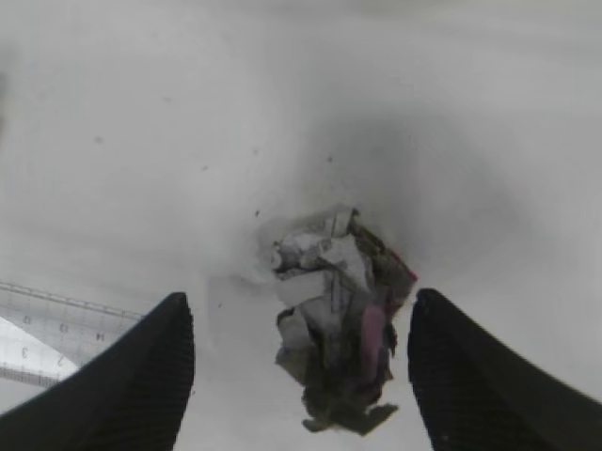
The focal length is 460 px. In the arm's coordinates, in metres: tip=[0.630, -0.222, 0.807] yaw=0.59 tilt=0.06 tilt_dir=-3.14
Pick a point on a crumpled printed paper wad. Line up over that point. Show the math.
Crumpled printed paper wad: pixel (334, 315)
Going straight down, the gripper lands at: (298, 304)
Error right in the picture ≈ 0.009 m
Error up in the picture ≈ 0.007 m, after correcting for the viewing angle (in raw pixels, the point is below the landing spot)
Picture right, in the arm's axes = (cos(yaw), sin(yaw)) = (cos(0.59), sin(0.59)) = (0.831, 0.556)
Picture up, in the arm's axes = (-sin(yaw), cos(yaw)) = (-0.556, 0.831)
Move = error right × picture right + error up × picture up = 0.009 × (0.831, 0.556) + 0.007 × (-0.556, 0.831) = (0.004, 0.011) m
New position = tip + move = (0.630, -0.222) + (0.004, 0.011) = (0.634, -0.211) m
Length of the move = √(0.004² + 0.011²) = 0.012 m
Lined up already (within 0.02 m)? 0.012 < 0.02, so yes
